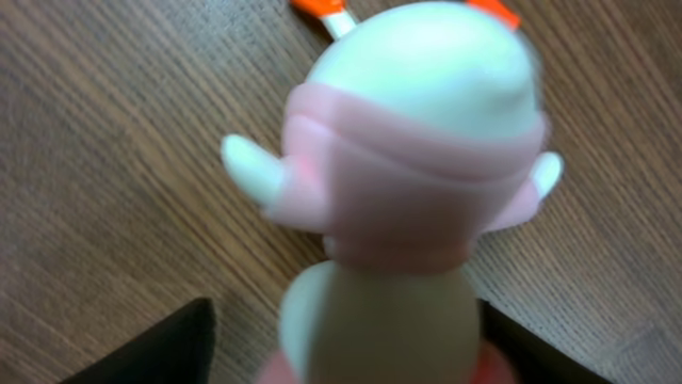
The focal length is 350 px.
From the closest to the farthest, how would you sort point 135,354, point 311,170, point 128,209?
point 135,354
point 311,170
point 128,209

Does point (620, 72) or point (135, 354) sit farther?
point (620, 72)

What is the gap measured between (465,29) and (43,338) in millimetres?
156

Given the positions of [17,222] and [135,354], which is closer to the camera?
[135,354]

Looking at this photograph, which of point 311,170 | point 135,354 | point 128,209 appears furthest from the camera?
point 128,209

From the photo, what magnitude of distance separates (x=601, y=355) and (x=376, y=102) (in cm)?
13.0

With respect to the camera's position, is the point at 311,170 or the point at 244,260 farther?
the point at 244,260

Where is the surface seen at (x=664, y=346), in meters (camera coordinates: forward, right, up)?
(0.129, 0.121, -0.058)

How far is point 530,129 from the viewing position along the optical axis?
0.289ft

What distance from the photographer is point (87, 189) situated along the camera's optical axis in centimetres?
10.2

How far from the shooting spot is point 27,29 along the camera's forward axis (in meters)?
0.093

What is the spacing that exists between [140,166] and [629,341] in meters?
0.181

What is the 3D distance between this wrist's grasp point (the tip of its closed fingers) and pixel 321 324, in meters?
0.006

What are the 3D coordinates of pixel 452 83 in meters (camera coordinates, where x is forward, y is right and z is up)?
(0.080, 0.026, 0.025)

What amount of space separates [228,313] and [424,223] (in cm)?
7.2

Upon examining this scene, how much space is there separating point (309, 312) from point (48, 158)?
0.289 ft

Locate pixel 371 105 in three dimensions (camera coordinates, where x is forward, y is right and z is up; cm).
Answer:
(8.0, 0.7, 2.0)

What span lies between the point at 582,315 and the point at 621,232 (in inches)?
1.29

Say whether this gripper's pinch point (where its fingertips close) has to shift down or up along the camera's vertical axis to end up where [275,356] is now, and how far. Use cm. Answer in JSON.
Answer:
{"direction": "down", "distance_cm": 2.1}

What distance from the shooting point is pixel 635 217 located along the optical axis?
0.117 meters

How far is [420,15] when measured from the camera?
8.3 centimetres

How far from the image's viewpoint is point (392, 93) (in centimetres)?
8.0

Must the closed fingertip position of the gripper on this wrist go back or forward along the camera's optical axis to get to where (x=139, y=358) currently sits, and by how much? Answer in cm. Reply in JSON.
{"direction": "back", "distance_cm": 3.3}

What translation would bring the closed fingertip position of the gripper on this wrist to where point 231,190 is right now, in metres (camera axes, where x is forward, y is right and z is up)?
(0.010, -0.033, 0.035)

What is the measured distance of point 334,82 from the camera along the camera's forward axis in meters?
0.083

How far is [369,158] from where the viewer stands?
81mm

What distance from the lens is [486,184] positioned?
3.28 inches
